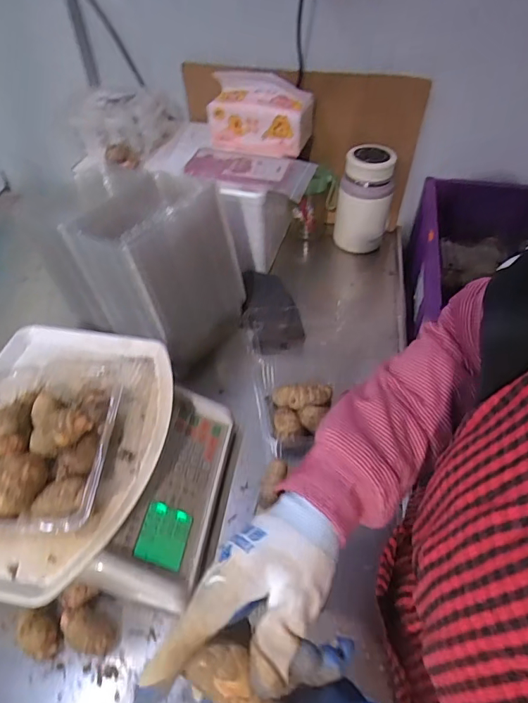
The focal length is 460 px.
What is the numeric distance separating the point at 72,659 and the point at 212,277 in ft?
1.577

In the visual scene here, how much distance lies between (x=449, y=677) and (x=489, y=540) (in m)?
0.081

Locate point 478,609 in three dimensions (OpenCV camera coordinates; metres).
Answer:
(0.103, 0.124, 0.220)

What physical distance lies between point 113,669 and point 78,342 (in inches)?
14.12

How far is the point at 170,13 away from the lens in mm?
783

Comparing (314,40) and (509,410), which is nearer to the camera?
(509,410)

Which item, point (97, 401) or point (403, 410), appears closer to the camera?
point (403, 410)

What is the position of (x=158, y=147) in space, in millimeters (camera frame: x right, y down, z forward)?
(-193, -373, 831)

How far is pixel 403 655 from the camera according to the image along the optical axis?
0.373m

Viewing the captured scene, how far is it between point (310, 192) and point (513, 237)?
0.405 meters

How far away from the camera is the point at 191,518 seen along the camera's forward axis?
503mm

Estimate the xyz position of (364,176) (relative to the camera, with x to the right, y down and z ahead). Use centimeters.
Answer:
(17.5, -30.4, 79.3)

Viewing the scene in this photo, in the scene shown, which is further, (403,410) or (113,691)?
(113,691)

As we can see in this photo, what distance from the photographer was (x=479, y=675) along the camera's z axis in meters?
0.217

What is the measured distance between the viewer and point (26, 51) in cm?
104.3

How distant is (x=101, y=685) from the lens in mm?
432

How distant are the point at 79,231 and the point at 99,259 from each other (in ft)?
0.151

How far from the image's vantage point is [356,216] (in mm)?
850

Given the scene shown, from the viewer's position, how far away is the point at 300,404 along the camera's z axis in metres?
0.619

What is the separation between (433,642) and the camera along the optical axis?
9.84 inches

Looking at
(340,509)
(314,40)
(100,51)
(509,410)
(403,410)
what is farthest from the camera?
(100,51)

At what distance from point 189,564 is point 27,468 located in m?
0.195

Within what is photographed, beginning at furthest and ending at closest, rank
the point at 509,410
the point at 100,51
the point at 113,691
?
the point at 100,51 → the point at 113,691 → the point at 509,410
